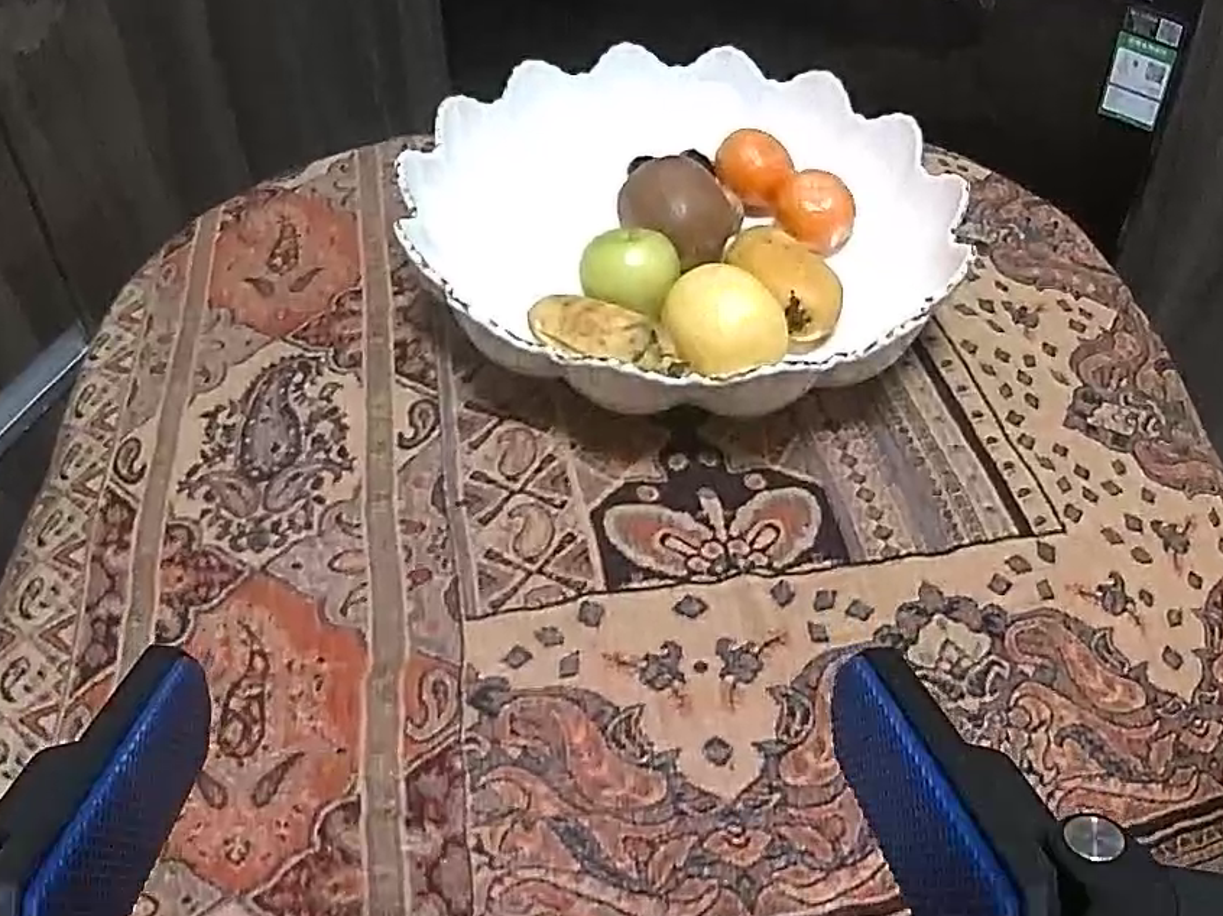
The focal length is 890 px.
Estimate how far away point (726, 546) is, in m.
0.349
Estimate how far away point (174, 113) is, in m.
0.570
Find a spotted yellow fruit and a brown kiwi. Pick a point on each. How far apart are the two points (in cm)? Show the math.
Spotted yellow fruit: pixel (792, 282), depth ≈ 39.4 cm
Brown kiwi: pixel (678, 204), depth ≈ 42.9 cm
Difference across the image ≈ 6.4 cm
Depth difference = 42.9 - 39.4 = 3.5 cm
Straight-line distance = √(difference across the image² + depth difference²) = √(6.4² + 3.5²) = 7.3 cm
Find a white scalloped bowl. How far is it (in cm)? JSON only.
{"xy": [487, 188], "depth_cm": 47.3}
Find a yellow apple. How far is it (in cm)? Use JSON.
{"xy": [722, 317], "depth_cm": 36.5}
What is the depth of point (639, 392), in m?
0.342
